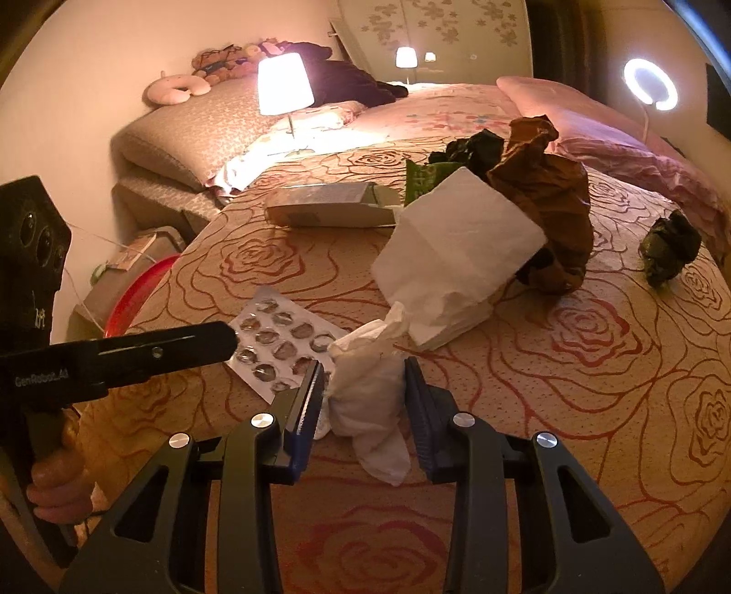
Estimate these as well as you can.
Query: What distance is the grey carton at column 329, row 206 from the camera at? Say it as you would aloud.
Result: eight inches
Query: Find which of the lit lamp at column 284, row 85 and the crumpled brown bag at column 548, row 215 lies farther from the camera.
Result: the lit lamp
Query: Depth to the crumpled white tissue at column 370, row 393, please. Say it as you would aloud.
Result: four inches
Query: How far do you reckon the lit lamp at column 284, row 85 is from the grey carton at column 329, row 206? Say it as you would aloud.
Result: twenty-eight inches
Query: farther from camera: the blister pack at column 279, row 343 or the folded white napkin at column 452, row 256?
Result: the blister pack
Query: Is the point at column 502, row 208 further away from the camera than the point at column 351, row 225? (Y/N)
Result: N
